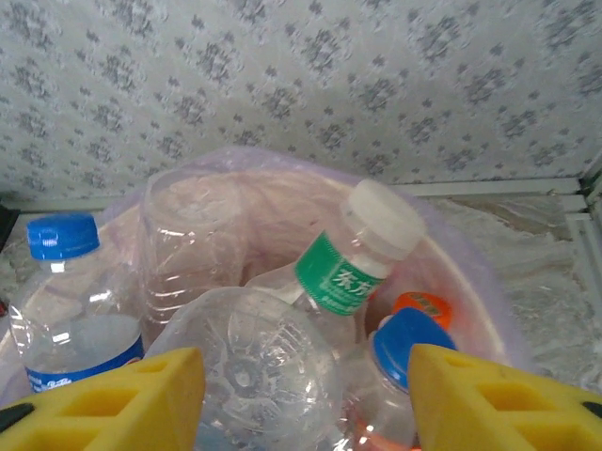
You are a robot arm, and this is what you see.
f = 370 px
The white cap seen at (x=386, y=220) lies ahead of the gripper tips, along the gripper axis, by three inches.
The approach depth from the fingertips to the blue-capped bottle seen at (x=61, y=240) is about three inches.
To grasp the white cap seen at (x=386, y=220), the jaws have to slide right.
